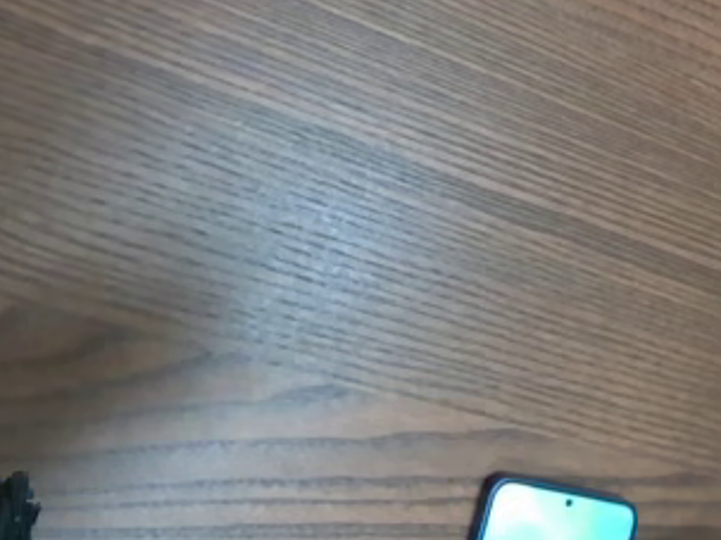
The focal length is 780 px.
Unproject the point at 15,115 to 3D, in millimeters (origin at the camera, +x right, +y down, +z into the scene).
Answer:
(-113, -51, 261)

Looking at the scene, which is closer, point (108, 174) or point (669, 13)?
point (108, 174)

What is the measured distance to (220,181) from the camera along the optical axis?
0.924 feet

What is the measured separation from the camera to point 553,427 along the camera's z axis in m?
0.328

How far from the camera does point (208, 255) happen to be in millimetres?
282

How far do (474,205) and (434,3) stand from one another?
0.268 ft

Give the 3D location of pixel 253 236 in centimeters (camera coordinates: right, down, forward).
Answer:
(-3.9, -1.2, 28.6)

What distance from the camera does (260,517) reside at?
29.2cm

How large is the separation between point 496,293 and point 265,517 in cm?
12.6

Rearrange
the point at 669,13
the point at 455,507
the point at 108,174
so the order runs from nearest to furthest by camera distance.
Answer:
the point at 108,174, the point at 455,507, the point at 669,13

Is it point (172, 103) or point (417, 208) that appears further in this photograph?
point (417, 208)

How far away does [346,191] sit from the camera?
11.65 inches

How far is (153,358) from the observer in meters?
0.278

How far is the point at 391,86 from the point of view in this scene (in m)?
0.299

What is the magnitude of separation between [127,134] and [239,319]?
0.249ft

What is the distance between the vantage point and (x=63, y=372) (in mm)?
269

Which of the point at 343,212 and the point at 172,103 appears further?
the point at 343,212

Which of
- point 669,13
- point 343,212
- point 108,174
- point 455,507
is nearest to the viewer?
point 108,174

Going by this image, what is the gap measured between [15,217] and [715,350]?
30.0cm

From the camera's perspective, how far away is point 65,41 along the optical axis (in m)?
0.265

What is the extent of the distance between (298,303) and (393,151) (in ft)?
0.228

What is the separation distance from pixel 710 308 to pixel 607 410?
71mm

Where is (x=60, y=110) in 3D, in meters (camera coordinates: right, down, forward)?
(-0.100, -0.054, 0.265)
